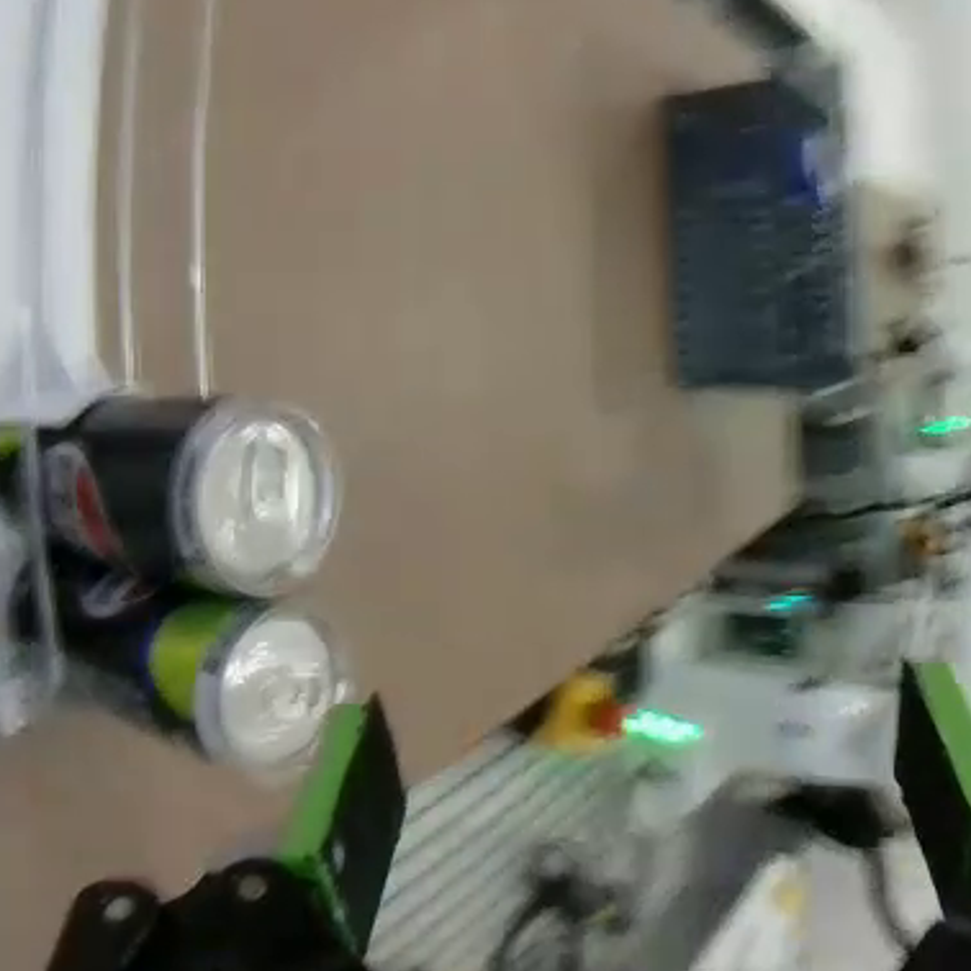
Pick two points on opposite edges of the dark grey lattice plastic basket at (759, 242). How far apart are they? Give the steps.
Actual size ≈ 27.8 cm
Edges: (752, 84), (765, 389)
Apparent size = sqrt((765 - 752)^2 + (389 - 84)^2) = 305 px
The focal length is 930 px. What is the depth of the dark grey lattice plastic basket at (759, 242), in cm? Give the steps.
Depth = focal length * actual size / apparent size = 930 * 27.8 / 305 = 84.8 cm
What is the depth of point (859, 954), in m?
2.84
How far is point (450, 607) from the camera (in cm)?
56.0
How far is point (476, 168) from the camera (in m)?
0.57
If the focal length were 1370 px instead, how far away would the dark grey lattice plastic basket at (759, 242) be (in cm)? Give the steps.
Depth = focal length * actual size / apparent size = 1370 * 27.8 / 305 = 124.9 cm
